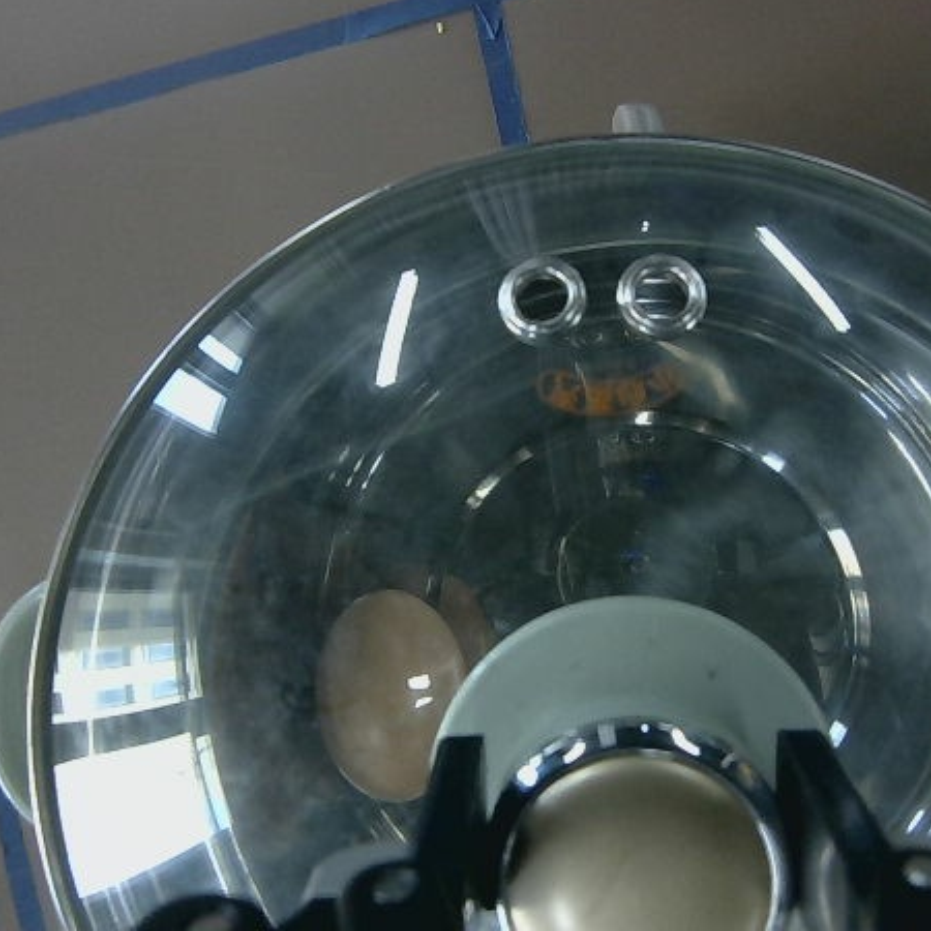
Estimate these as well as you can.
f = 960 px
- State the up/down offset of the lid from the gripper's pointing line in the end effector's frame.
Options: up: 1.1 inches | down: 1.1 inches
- up: 1.1 inches
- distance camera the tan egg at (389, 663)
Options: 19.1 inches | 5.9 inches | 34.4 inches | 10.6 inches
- 10.6 inches
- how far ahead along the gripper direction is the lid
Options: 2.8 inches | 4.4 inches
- 4.4 inches
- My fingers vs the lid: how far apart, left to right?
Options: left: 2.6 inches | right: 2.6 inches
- right: 2.6 inches
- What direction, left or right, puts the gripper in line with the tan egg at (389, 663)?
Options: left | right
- left
